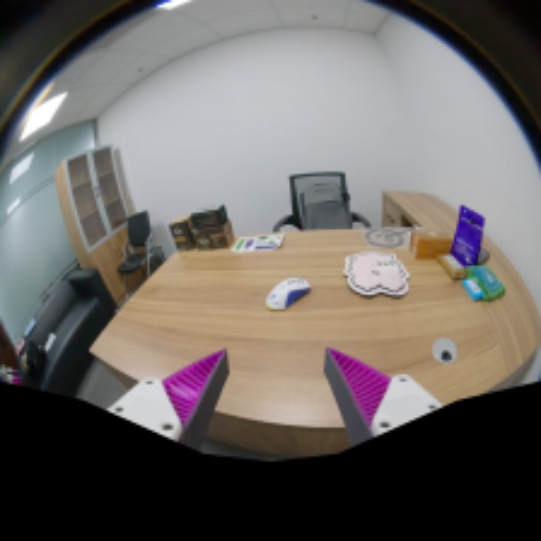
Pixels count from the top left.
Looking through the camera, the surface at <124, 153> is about 2.04 meters away.
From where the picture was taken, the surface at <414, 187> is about 1.58 meters away.
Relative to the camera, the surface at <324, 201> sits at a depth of 1.40 meters.
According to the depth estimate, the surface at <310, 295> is 0.55 meters from the camera.
